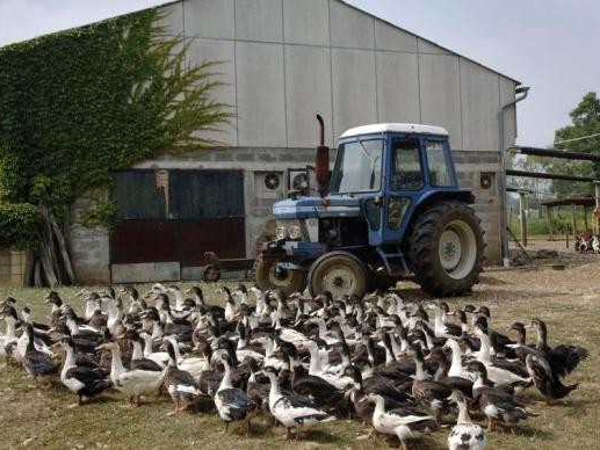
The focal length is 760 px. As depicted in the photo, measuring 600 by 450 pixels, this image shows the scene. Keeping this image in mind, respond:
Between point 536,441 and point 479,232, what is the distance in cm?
879

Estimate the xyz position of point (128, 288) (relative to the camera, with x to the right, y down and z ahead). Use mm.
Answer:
(-3186, 1174, 14125)

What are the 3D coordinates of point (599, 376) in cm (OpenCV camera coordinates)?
(317, 161, 792)

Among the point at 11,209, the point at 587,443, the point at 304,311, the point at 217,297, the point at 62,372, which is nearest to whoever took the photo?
the point at 587,443

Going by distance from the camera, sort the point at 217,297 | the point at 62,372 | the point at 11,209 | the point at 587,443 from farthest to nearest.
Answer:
the point at 11,209 → the point at 217,297 → the point at 62,372 → the point at 587,443

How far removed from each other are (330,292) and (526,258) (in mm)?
13618

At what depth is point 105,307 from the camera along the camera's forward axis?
1363 centimetres

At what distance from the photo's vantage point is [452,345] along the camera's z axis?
774 centimetres

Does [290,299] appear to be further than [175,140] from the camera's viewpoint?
No

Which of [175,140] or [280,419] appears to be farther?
[175,140]

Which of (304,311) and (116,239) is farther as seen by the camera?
(116,239)

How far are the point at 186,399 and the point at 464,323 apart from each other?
4321mm

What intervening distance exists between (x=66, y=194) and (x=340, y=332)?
12.5 meters

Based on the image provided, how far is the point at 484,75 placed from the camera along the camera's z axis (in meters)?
23.4

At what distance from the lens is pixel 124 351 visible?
9.07 meters

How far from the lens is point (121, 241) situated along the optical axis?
19.8 m

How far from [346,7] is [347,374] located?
1685 cm

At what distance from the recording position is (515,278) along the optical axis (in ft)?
60.1

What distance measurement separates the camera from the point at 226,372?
23.3 ft

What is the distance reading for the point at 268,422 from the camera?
6.93 metres

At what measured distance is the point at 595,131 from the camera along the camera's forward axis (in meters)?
61.0

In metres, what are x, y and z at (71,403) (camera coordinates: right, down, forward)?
(-2.28, 1.78, 7.61)

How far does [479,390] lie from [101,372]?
3.76m
